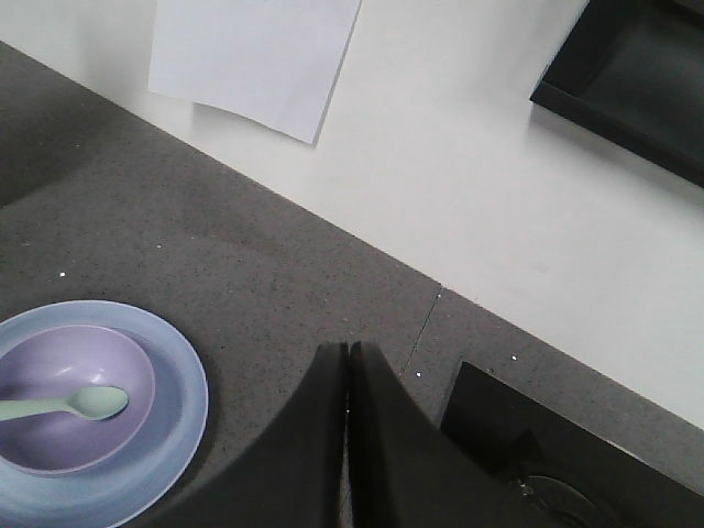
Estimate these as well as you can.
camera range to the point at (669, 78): 45 centimeters
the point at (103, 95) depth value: 79 centimeters
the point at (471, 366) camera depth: 66 centimeters
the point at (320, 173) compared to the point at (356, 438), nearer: The point at (356, 438)
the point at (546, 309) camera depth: 72 centimeters
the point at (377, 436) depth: 8 centimeters
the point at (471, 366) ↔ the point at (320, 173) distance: 31 centimeters
